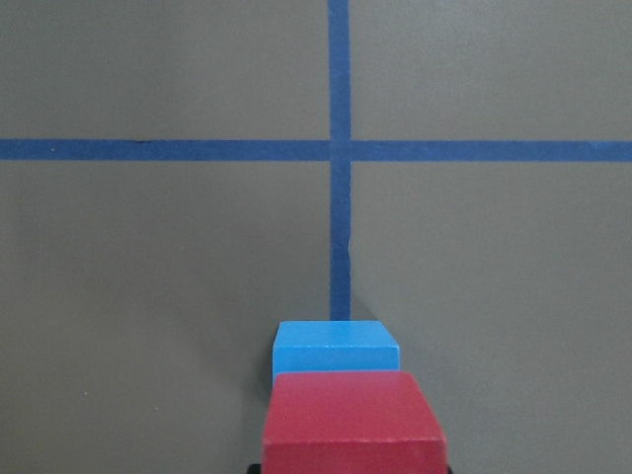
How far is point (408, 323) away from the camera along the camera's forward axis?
224 mm

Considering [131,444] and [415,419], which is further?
[131,444]

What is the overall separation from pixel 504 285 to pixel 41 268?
224 mm

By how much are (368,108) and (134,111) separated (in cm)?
11.2

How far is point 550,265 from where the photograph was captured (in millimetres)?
224

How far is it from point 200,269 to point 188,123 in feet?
0.229

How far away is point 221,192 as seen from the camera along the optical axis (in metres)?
0.220

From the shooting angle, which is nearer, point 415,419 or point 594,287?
point 415,419

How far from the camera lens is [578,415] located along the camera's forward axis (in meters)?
0.226

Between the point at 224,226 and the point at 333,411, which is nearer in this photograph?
the point at 333,411

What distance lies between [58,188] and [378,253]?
157 millimetres

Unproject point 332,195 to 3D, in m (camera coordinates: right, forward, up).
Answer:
(0.008, 0.221, 0.021)

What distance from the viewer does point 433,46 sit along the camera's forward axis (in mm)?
221

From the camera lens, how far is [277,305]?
0.222 meters

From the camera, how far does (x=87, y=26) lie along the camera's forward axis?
0.713 feet

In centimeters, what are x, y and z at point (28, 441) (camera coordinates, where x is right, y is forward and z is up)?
(-14.0, 22.2, -9.9)

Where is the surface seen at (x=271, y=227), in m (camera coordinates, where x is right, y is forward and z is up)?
(-0.022, 0.221, 0.005)

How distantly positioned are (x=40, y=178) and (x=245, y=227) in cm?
10.0

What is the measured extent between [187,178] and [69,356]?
0.339 ft

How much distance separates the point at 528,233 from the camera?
0.224 m

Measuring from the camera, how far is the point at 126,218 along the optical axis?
0.721 feet
